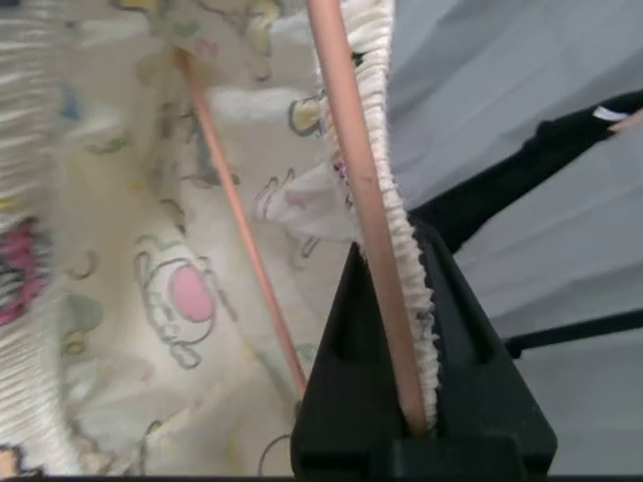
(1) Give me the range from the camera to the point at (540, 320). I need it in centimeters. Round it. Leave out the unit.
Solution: 121
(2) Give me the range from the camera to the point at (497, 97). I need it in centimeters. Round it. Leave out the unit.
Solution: 126
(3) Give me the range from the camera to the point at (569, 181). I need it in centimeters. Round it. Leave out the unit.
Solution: 112
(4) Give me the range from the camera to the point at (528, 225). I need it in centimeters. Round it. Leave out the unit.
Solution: 125
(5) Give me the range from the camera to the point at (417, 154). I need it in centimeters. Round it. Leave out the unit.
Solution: 153
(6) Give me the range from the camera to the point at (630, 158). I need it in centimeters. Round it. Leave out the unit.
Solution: 98
